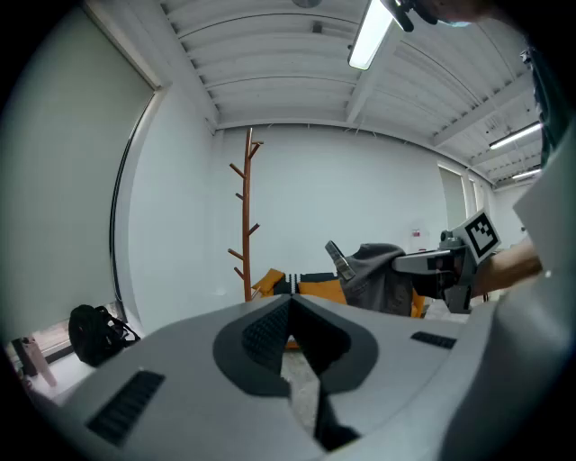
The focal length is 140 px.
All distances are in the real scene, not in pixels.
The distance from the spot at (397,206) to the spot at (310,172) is 4.2 ft.
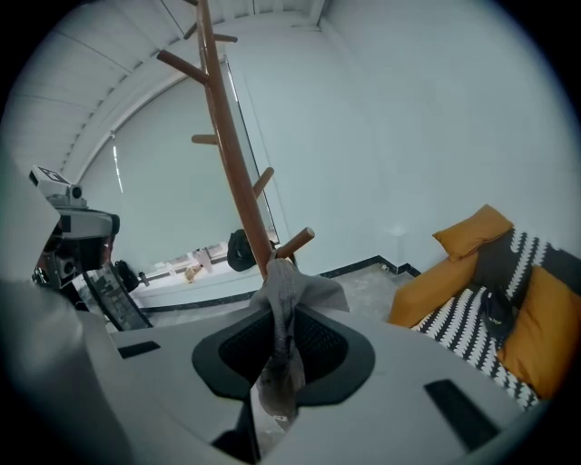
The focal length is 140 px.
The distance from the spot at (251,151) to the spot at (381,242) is 4.9 ft.
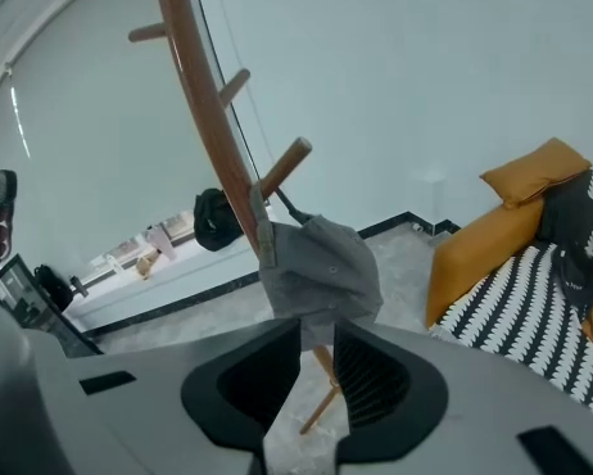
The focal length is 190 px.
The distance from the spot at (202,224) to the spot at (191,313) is 2.3 ft.
